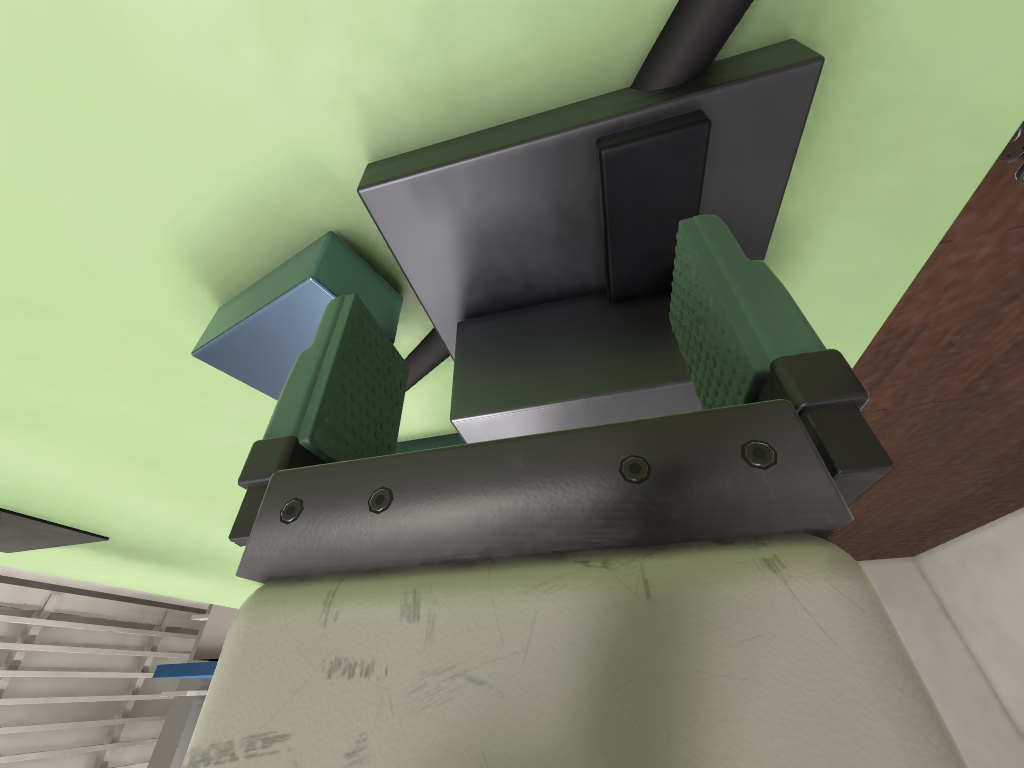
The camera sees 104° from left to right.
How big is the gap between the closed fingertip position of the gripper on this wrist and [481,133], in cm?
9.2

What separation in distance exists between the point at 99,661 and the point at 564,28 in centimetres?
557.1

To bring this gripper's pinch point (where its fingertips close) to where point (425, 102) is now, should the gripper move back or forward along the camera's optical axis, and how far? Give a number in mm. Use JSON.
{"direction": "forward", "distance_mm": 35}

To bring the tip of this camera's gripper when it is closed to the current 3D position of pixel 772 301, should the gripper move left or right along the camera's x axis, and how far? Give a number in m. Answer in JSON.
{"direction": "right", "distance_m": 0.051}

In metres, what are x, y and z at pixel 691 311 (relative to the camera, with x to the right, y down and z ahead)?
(0.048, -0.019, 0.106)

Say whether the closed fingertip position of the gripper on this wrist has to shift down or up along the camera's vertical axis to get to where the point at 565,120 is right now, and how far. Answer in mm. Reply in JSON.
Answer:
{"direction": "up", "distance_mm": 78}

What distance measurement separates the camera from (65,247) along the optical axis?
21.2cm

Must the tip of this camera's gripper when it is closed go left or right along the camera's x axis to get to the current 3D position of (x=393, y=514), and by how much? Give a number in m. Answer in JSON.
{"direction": "left", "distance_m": 0.023}

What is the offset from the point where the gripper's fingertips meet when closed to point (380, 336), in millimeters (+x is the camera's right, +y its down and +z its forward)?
(-47, 9, 4)

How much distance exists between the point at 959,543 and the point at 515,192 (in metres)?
5.727

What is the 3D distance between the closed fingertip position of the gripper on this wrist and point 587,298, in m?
0.094

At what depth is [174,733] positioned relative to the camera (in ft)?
9.455

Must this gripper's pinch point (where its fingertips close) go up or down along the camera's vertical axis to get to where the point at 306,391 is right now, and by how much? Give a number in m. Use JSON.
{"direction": "down", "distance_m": 0.027}

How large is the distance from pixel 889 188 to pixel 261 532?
11.59 inches

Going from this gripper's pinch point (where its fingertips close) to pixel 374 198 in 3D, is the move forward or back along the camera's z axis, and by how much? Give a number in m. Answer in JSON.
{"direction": "forward", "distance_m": 0.041}

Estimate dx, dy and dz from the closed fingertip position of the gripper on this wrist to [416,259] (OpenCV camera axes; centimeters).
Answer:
(-5.0, -3.6, 6.6)

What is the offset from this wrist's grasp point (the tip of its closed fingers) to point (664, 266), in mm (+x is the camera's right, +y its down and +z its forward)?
(69, -30, 59)

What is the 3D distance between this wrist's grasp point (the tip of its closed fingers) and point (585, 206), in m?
0.077

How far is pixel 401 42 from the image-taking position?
0.149 m

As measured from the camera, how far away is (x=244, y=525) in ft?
0.269
